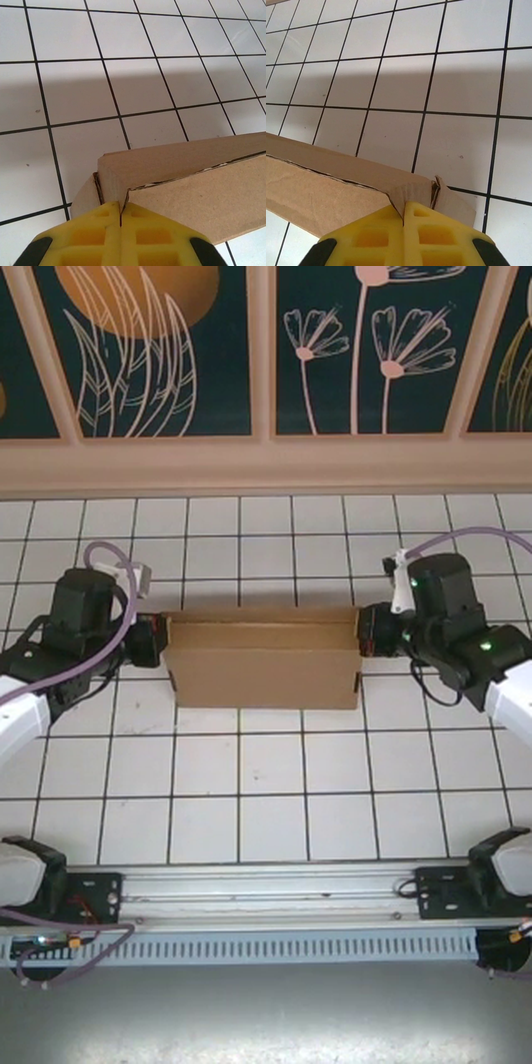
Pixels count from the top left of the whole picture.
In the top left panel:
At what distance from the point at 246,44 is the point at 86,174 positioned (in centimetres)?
45.9

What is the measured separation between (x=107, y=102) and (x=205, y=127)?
0.17 m

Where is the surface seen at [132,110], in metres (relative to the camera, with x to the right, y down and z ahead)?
(-0.001, -0.034, 0.328)

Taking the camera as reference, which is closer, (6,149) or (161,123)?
(6,149)

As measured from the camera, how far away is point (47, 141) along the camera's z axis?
0.869ft

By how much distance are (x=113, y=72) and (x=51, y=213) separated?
8.63 inches

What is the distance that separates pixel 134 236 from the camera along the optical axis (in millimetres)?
66

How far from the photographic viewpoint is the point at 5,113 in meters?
0.26

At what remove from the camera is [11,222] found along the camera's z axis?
8.68 inches

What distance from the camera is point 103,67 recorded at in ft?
1.10

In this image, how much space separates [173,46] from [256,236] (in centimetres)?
33.9

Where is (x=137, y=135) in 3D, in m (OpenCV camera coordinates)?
(0.006, 0.004, 0.317)

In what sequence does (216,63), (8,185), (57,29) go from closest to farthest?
(8,185) → (57,29) → (216,63)

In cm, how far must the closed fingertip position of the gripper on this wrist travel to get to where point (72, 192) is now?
17.8

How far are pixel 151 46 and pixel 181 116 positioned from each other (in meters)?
0.14

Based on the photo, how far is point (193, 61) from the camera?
418 mm

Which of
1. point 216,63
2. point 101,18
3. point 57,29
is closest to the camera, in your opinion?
point 57,29

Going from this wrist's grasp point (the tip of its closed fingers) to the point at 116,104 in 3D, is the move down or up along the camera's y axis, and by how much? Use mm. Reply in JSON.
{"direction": "up", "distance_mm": 77}

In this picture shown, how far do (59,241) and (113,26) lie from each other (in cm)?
38.0

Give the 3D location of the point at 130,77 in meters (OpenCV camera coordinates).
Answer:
(-0.004, -0.087, 0.349)

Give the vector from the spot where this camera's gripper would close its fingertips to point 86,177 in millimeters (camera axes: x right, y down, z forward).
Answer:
(-52, 20, 174)

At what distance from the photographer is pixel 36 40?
30.9cm

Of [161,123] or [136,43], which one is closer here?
[161,123]

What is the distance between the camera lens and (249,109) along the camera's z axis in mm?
427

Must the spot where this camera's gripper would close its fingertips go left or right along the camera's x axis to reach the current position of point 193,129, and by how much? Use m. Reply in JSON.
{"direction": "right", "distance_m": 0.103}

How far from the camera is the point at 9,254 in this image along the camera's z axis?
0.21m

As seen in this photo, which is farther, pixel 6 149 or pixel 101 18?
pixel 101 18
